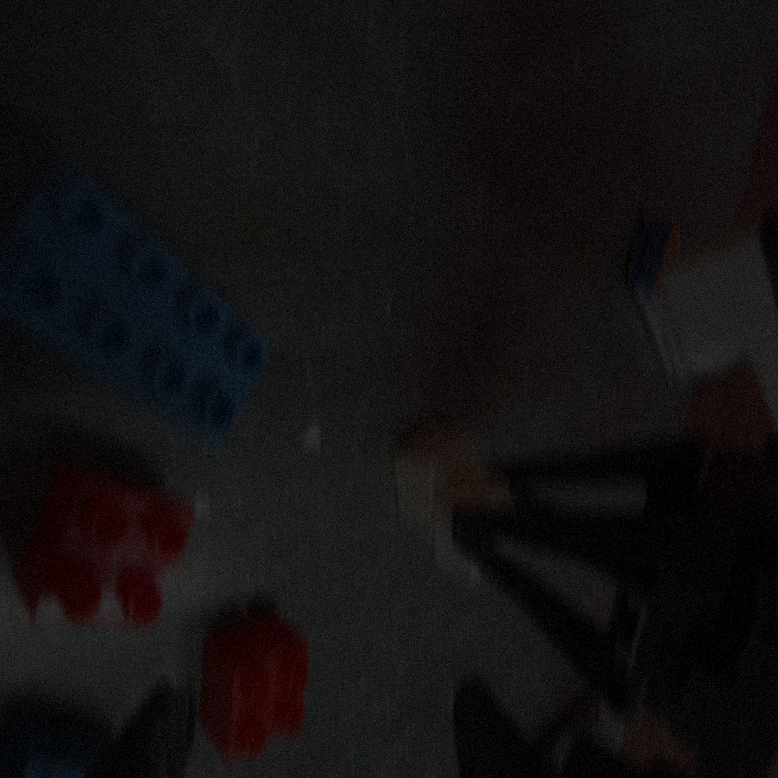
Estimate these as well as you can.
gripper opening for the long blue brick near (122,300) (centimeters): 3.0
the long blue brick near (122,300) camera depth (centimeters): 10.9
